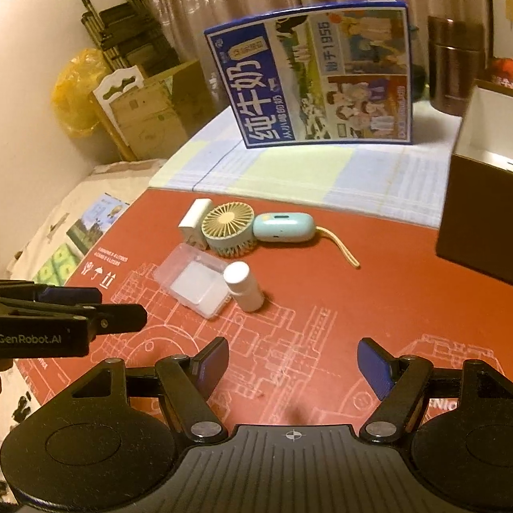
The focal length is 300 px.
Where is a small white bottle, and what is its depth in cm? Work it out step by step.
Position in the image: (243, 292)
Edge pixels: (230, 293), (256, 280)
Apparent size = √((256 - 230)² + (293 - 280)²) = 29 px
Actual size ≈ 2.6 cm
Distance from the camera = focal length · actual size / apparent size = 300 · 2.6 / 29 = 26.9 cm
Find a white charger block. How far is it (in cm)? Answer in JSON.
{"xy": [195, 222], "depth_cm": 33.1}
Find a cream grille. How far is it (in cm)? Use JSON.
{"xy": [230, 228], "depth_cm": 32.1}
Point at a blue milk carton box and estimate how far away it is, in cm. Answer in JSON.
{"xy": [318, 79], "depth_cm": 35.1}
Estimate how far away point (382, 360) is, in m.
0.10
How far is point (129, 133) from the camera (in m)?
1.15
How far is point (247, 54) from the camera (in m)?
0.33
